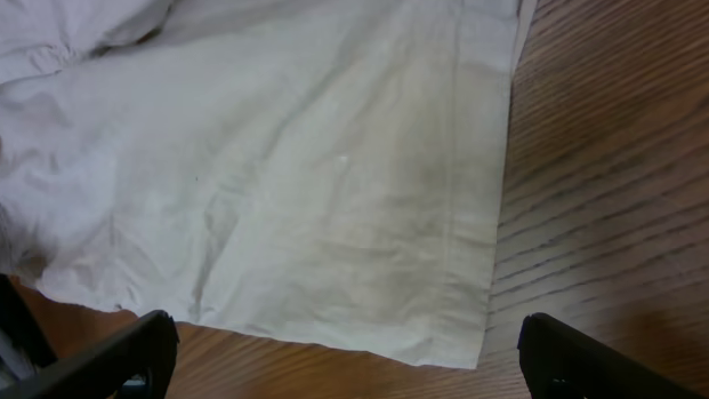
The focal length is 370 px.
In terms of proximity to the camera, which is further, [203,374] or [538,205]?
[203,374]

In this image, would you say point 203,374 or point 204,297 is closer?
point 204,297

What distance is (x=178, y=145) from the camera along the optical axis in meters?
0.28

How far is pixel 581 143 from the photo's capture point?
181mm

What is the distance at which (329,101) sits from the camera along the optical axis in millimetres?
221

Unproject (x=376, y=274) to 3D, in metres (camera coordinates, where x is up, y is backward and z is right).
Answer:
(-0.051, -0.250, 0.015)

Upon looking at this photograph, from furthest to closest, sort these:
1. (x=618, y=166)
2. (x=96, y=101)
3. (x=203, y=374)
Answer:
(x=203, y=374) > (x=96, y=101) > (x=618, y=166)

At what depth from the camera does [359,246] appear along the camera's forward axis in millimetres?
248

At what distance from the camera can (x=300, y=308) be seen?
284mm

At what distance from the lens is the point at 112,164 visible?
0.31 metres

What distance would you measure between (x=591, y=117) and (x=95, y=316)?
19.48 inches

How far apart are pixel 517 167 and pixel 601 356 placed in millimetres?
140

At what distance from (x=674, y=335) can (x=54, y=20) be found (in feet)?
1.51

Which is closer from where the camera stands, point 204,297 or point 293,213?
point 293,213

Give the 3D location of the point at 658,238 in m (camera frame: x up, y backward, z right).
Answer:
(-0.019, -0.183, 0.149)

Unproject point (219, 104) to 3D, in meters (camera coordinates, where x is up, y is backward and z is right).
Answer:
(0.065, -0.251, -0.092)

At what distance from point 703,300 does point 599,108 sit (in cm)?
10.9

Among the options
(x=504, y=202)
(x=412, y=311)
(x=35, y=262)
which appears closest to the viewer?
(x=504, y=202)

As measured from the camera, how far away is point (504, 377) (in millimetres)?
242

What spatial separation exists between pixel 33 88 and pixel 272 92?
0.812ft

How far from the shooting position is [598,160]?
18.1 cm

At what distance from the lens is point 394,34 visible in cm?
19.5

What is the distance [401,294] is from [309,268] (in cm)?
6.9
